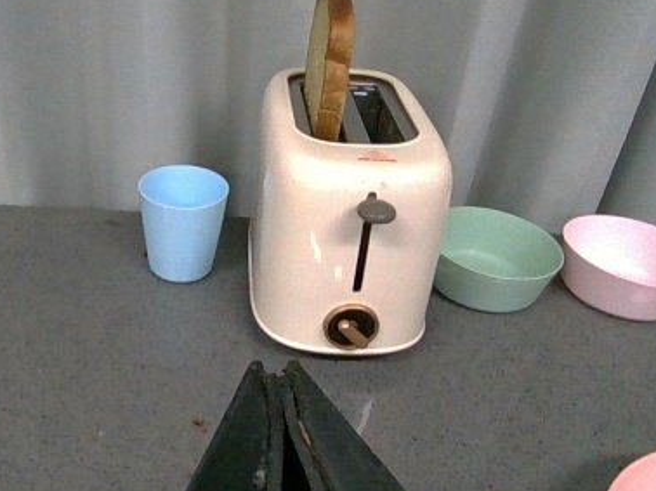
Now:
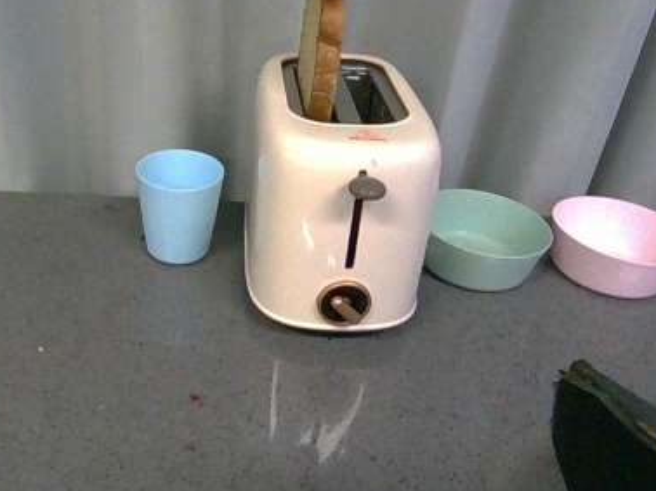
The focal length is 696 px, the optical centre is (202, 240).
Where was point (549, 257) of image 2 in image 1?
[560, 278]
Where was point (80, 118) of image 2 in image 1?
[82, 131]
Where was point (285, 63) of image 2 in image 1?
[291, 78]
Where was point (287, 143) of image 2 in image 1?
[294, 163]
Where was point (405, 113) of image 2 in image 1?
[414, 132]
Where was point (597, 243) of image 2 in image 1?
[609, 264]
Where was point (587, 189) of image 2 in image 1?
[598, 206]
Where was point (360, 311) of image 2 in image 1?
[367, 335]
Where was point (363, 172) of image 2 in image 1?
[372, 194]
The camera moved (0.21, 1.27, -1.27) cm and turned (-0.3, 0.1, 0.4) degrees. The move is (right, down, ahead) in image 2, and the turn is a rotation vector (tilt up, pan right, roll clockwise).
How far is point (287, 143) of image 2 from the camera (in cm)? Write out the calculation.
Same point in image 1: (294, 163)
Lens distortion: small
Corrected for the turn = (294, 163) rotated by (0.3, -0.1, -0.4) degrees = (292, 159)
Disparity in y = 159 − 143 = 16 px
Pixels from centre = 159 − 240 = -81 px
Depth = (focal length × move down − pixels from centre × move ahead) / disparity = (696 × 1.27 − (-81) × (-1.27)) / 16 = (883.92 − 102.87) / 16 = 781.05 / 16 = 48.8 cm
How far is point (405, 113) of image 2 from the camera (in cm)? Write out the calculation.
Same point in image 1: (414, 132)
Lens distortion: small
Corrected for the turn = (414, 132) rotated by (0.3, -0.1, -0.4) degrees = (412, 127)
Disparity in y = 127 − 113 = 14 px
Pixels from centre = 127 − 240 = -113 px
Depth = (focal length × move down − pixels from centre × move ahead) / disparity = (696 × 1.27 − (-113) × (-1.27)) / 14 = (883.92 − 143.51) / 14 = 740.41 / 14 = 52.9 cm
